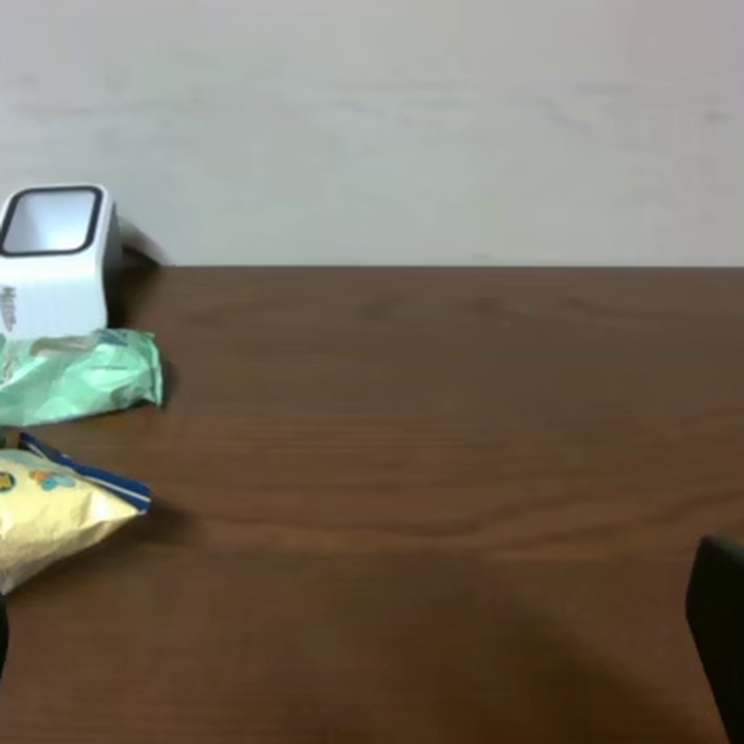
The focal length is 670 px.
the white barcode scanner L-R distance from jaws - left by 0.200 metres
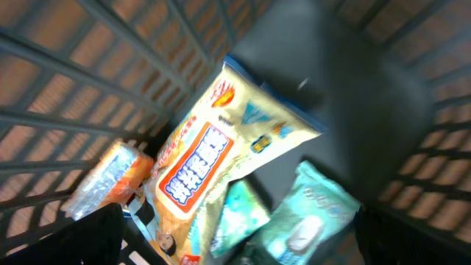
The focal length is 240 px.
the teal packet located at 316,210 L-R distance from jaws - right by 0.081 metres
